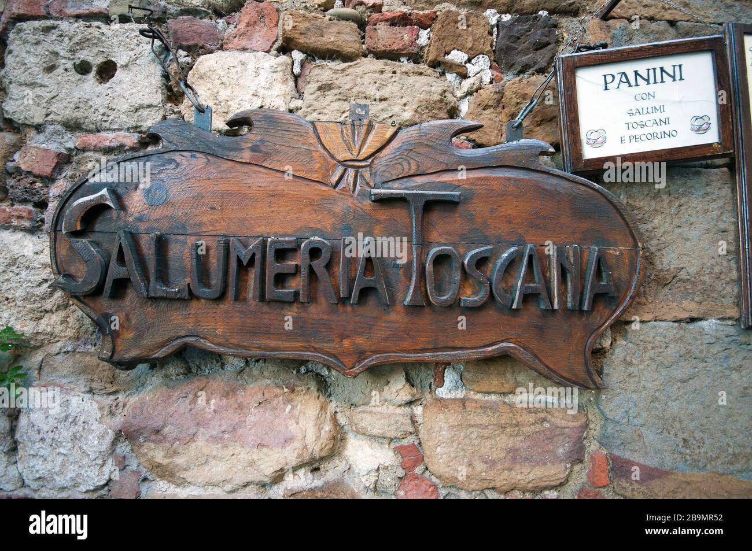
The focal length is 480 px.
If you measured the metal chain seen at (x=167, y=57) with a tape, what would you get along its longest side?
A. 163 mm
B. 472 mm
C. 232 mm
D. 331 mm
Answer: C
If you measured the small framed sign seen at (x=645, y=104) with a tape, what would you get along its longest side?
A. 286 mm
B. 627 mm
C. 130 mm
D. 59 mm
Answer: A
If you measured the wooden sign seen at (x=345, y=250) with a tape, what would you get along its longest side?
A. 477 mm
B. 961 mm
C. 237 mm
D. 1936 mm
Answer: B
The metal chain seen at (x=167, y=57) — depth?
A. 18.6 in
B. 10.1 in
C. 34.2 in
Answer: C
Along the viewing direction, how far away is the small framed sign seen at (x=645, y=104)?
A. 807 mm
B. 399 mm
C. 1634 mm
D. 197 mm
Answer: A
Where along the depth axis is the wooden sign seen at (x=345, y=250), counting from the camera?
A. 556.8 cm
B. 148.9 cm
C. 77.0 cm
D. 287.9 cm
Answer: C
